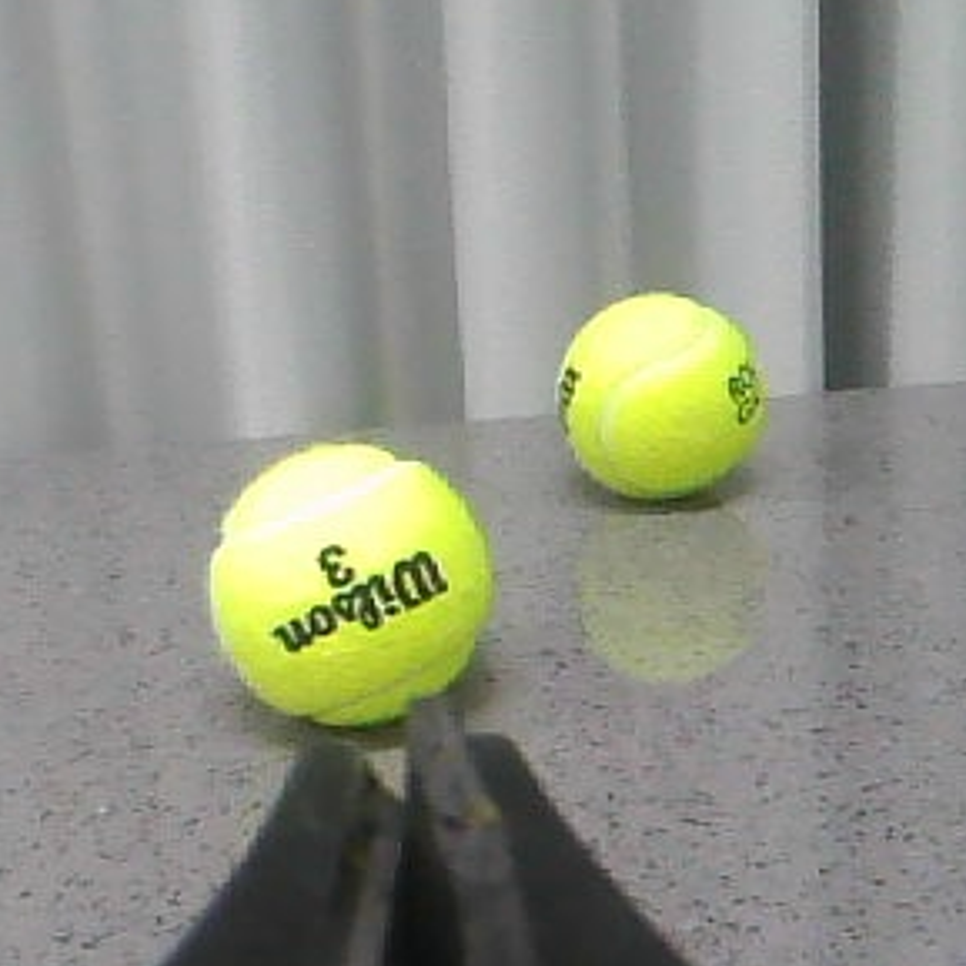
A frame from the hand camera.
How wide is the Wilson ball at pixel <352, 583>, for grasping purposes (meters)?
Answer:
Close to 0.066m.
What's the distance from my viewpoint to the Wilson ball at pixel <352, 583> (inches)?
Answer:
Estimated at 14.6in.
